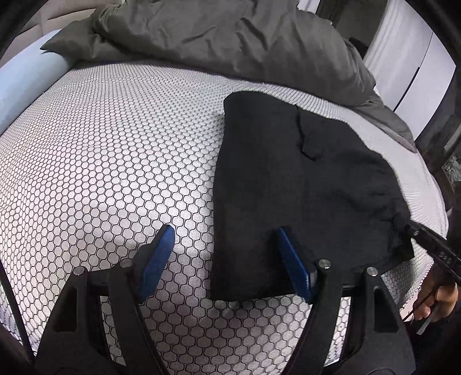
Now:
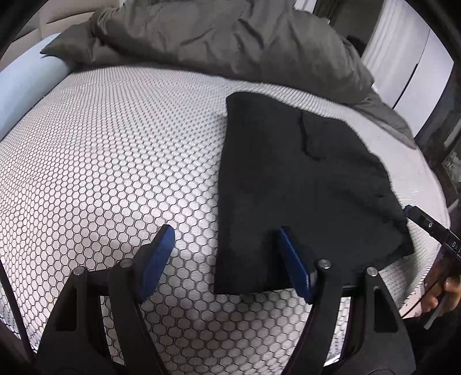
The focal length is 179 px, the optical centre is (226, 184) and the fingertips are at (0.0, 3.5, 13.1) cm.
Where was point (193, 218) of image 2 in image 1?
[191, 222]
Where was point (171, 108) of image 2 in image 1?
[171, 107]
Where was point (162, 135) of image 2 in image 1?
[161, 134]
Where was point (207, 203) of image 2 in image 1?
[206, 206]
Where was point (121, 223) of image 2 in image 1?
[117, 226]
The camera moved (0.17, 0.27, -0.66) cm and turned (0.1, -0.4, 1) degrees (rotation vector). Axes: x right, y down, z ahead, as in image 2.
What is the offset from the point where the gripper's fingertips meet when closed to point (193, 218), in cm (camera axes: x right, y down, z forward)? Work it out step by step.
Match in image 1: (191, 222)
Lens distortion: small
With the camera's turn undone = (191, 222) rotated by (-0.1, 0.4, -1) degrees = (193, 223)
Shift in y = 223 − 218 = 5 px, too small to triangulate
Estimated depth ≈ 16.9 cm
Right of the camera = (x − centre x) × depth ÷ focal length = (193 − 226) × 16.9 ÷ 179 = -3.1 cm
Down from the camera = (y − centre y) × depth ÷ focal length = (218 − 184) × 16.9 ÷ 179 = 3.2 cm
Offset = (right, down, depth) − fingertips = (-3.1, 3.2, 16.9) − (0.0, 3.5, 13.1) = (-3.1, -0.3, 3.8) cm
Between the fingers? no
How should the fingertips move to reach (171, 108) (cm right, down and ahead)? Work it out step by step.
Match in image 1: (171, 107)
Lens distortion: too large to triangulate
Estimated depth ≈ 27.5 cm
Right of the camera ≈ -9.4 cm
Down from the camera ≈ -12.9 cm
Offset = (right, down, depth) − fingertips = (-9.4, -12.9, 27.5) − (0.0, 3.5, 13.1) = (-9.4, -16.4, 14.4) cm
Between the fingers? no
